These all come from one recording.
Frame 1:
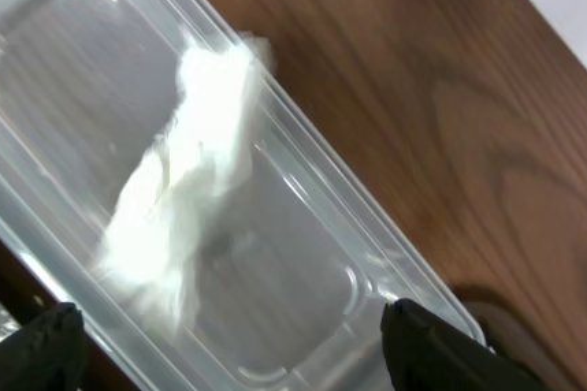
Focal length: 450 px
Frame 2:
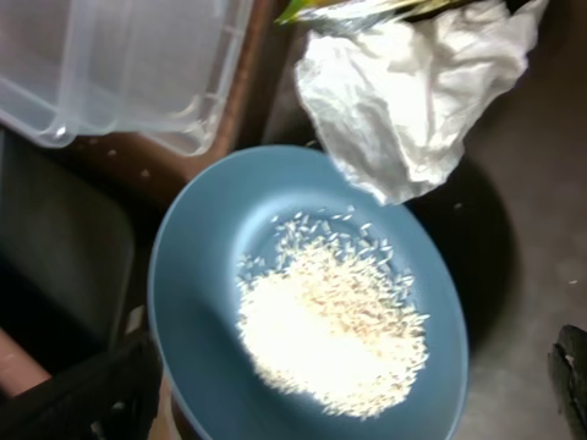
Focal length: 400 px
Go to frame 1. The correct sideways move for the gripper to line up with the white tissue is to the left.
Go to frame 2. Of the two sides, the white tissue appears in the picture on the right.
